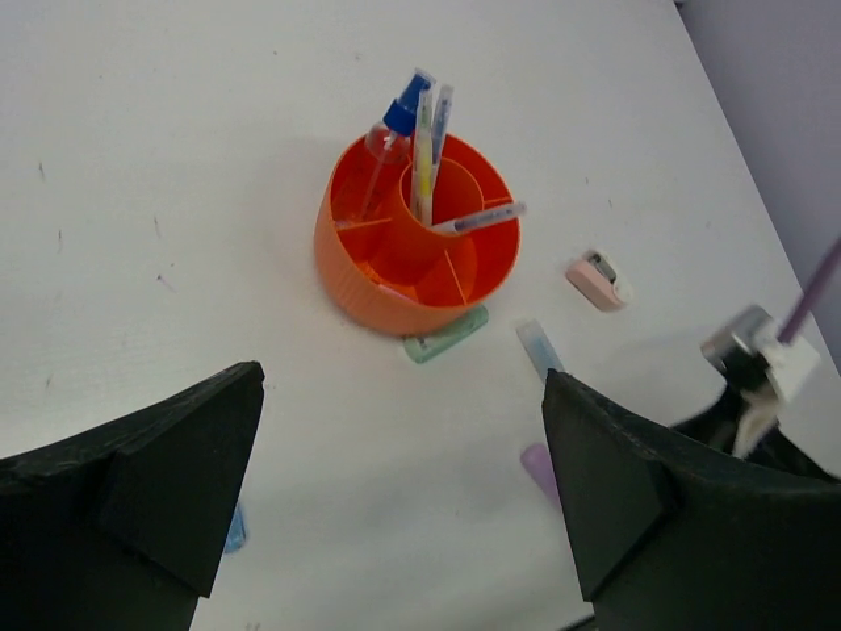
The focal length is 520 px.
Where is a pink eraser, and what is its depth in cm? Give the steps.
Position in the image: (598, 280)
Opposite edges: (576, 257), (625, 305)
Span in pixels = sqrt((625 - 576)^2 + (305 - 257)^2) = 69 px
Real span ≈ 6.7 cm
Distance = focal length * real span / span in pixels = 520 * 6.7 / 69 = 50.5 cm
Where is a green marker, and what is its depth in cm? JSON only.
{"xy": [447, 335], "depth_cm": 44.1}
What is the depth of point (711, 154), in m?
0.678
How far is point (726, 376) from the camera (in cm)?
28.3
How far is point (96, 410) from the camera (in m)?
0.343
